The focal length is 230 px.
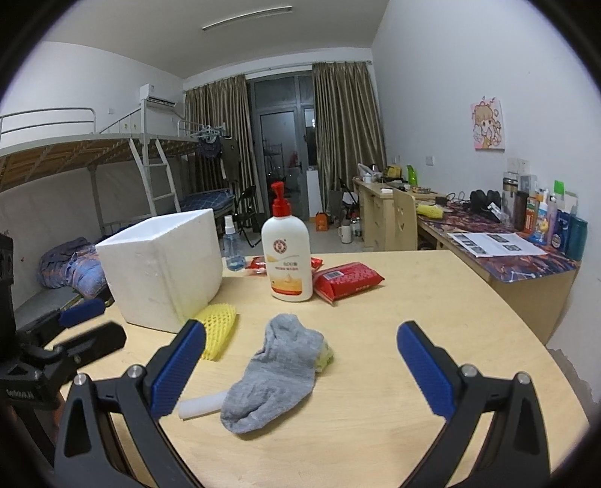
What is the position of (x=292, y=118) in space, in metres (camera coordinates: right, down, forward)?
(-0.147, -2.305, 3.378)

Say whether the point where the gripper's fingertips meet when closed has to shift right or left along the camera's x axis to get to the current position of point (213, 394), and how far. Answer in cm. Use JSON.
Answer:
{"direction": "left", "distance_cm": 10.0}

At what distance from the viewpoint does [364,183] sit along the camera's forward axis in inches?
96.66

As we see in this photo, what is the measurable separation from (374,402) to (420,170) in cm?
234.9

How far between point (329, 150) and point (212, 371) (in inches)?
142.22

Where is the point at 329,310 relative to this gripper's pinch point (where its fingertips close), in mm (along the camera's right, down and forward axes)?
(45, 52, 235)

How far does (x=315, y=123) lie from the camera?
3.251 metres

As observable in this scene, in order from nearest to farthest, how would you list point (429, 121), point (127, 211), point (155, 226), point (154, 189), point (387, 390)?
1. point (387, 390)
2. point (155, 226)
3. point (429, 121)
4. point (127, 211)
5. point (154, 189)

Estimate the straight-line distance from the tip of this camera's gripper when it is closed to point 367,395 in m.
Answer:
0.156

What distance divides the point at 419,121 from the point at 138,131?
3.544 m

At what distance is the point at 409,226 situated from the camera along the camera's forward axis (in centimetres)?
88.0

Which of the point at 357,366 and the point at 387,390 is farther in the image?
the point at 357,366

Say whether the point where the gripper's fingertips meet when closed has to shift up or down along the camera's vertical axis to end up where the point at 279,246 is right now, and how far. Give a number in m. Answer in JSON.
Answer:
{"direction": "up", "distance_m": 0.051}

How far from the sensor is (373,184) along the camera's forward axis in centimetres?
227.2

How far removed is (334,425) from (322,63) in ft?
13.903

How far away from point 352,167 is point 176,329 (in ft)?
11.782

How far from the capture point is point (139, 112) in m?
2.219

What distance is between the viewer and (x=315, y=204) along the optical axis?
3808 mm

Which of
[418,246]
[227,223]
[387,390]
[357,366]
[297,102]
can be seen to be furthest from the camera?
[297,102]

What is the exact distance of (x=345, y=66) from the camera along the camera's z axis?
2769 millimetres

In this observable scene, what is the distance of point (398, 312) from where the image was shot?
0.339 meters

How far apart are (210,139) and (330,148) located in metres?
1.816

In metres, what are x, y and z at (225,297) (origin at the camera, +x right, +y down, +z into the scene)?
(-0.145, 0.080, 0.424)

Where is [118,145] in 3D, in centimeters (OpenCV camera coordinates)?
(-165.3, -99.6, 141.0)

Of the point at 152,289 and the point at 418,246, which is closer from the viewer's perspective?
the point at 152,289

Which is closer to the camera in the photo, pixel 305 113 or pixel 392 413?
pixel 392 413

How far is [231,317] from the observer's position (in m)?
0.337
